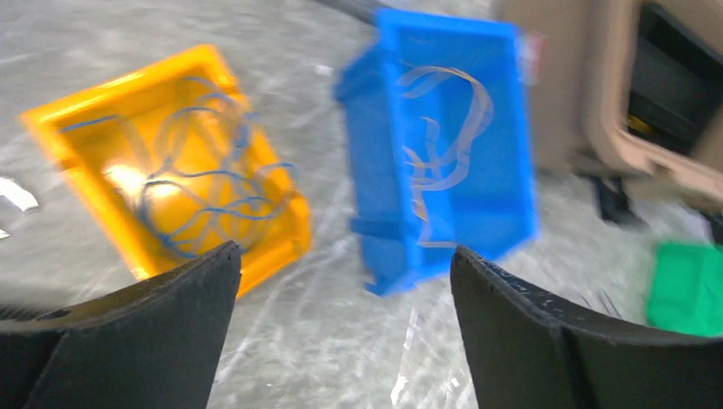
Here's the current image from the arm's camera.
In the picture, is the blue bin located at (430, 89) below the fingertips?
No.
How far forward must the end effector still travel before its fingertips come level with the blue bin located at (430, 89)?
Still 29.7 centimeters.
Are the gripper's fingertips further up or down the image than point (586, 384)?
The gripper's fingertips are further up in the image.
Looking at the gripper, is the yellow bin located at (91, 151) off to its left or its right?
The answer is left.
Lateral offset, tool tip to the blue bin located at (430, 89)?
Looks like 8.4 centimeters right.
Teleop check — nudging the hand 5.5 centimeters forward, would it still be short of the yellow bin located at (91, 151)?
Yes
